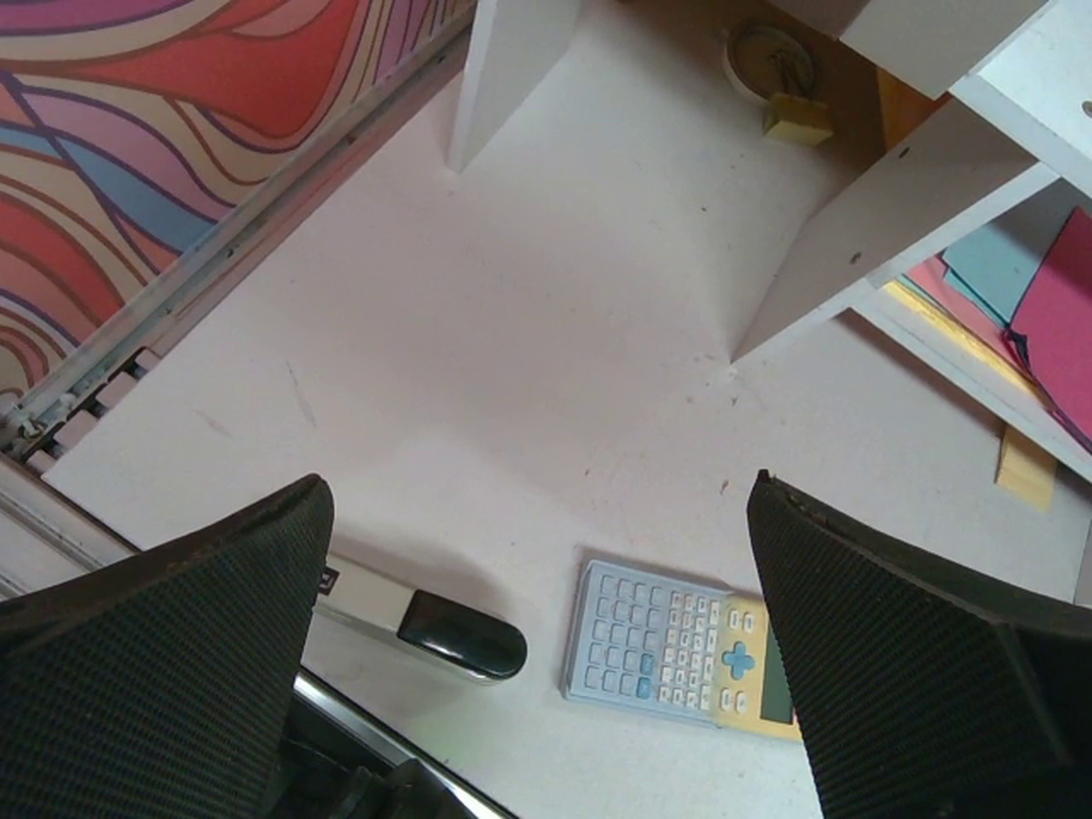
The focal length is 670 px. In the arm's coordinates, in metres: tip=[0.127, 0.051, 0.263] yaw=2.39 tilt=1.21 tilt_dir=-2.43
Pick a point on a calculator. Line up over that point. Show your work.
Calculator: at (669, 647)
Going straight down, the gripper lands at: (422, 573)
Gap right in the image ≈ 0.144 m
Gap up in the image ≈ -0.042 m
Image right, in the arm's axes = (cos(yaw), sin(yaw)) = (cos(2.39), sin(2.39)) = (-0.731, 0.683)
Image up, in the arm's axes = (-sin(yaw), cos(yaw)) = (-0.683, -0.731)
Move = gap right × image right + gap up × image up = 0.144 × (-0.731, 0.683) + (-0.042) × (-0.683, -0.731) = (-0.077, 0.129) m
Goal = tip + move = (0.127, 0.051) + (-0.077, 0.129) = (0.050, 0.180) m
Distance to move = √((-0.077)² + 0.129²) = 0.150 m
Already lined up (within 0.02 m)? 0.150 ≥ 0.02, so no
